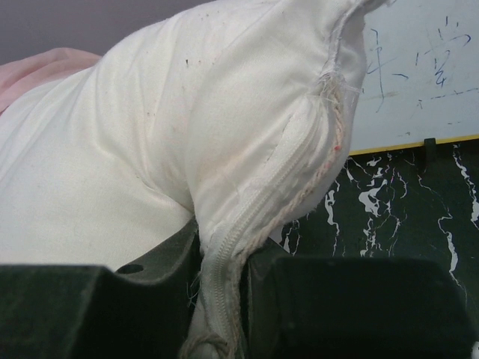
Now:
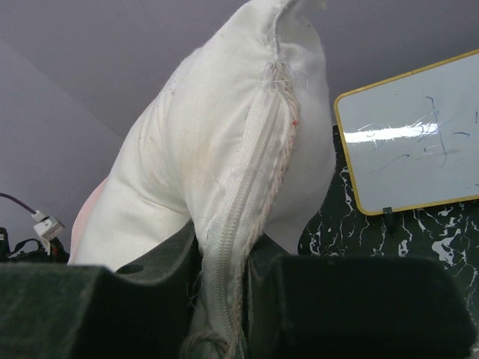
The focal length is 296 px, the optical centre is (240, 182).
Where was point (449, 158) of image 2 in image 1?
[385, 102]
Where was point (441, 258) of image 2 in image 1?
[367, 209]
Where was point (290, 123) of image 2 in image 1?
moved
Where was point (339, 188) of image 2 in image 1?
hidden
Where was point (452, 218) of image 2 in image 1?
[380, 169]
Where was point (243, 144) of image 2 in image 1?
moved
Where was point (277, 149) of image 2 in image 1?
moved
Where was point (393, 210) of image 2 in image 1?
hidden
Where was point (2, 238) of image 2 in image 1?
out of view
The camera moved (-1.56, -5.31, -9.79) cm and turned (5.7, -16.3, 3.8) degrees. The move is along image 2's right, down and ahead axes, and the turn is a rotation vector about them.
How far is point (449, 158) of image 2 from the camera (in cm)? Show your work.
In image 1: (385, 102)
Lens distortion: small
With the camera's turn undone = (385, 102) rotated by (-5.7, 16.3, -3.8) degrees = (498, 106)
Shift in y = 106 - 158 = -52 px
Pixels from centre = 106 - 182 = -76 px
Depth = (focal length × move down - pixels from centre × move ahead) / shift = (296 × (-5.31) - (-76) × (-9.79)) / (-52) = (-1571.76 - 744.04) / (-52) = -2315.8 / (-52) = 44.5 cm
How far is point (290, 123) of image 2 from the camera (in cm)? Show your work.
In image 1: it moved, so can't triangulate
Depth ≈ 10.7 cm
